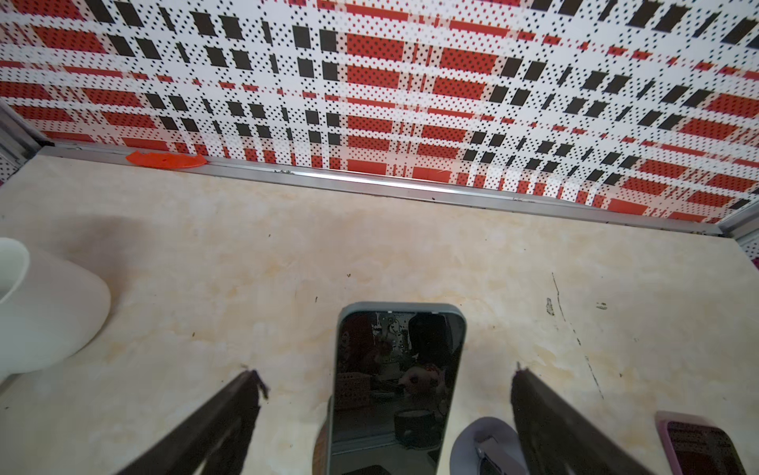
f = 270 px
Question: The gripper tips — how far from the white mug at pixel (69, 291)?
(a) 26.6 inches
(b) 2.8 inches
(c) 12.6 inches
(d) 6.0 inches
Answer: c

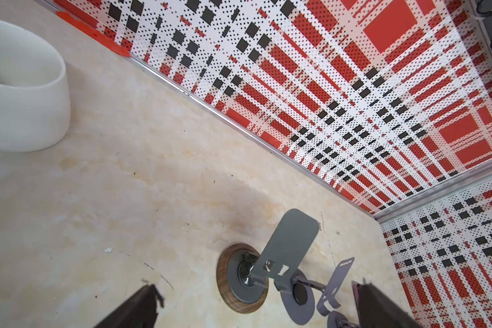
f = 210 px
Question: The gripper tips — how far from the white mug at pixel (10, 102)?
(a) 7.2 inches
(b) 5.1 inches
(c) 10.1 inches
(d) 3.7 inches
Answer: c

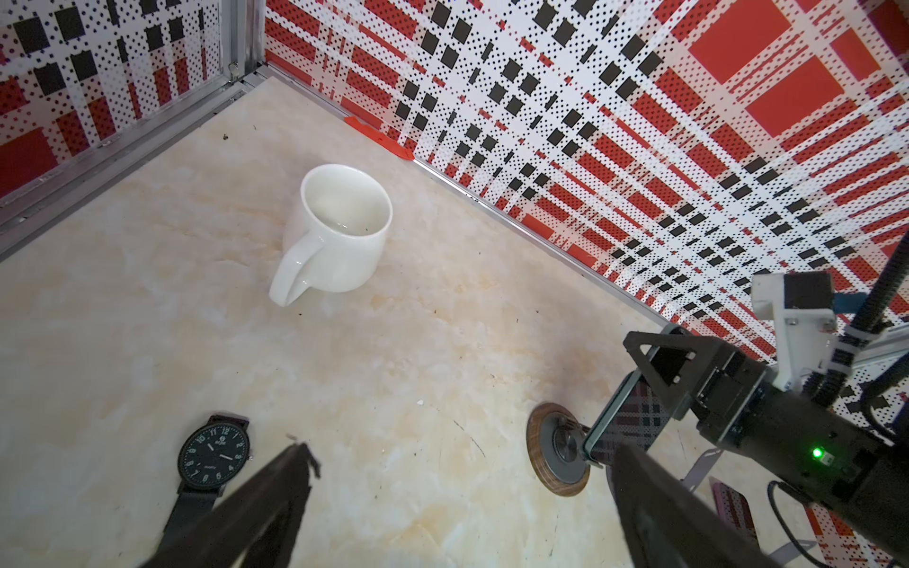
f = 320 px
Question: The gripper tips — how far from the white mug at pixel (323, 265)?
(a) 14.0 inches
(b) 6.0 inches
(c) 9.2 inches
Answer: c

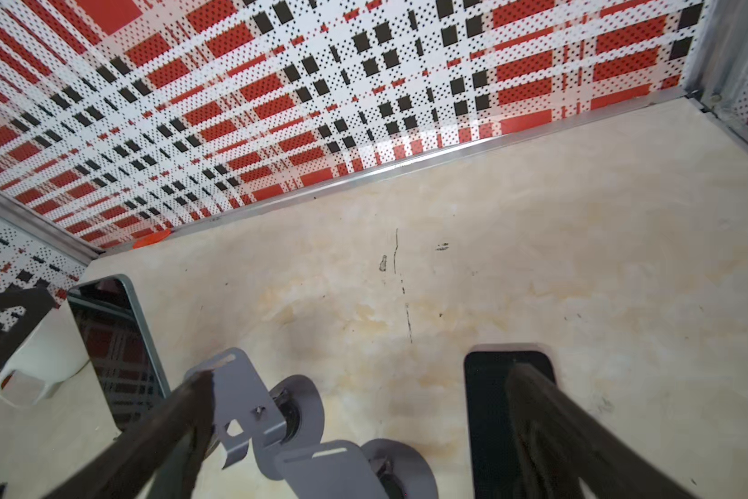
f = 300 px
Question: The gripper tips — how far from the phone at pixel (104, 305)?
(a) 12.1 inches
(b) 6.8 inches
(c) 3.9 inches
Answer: a

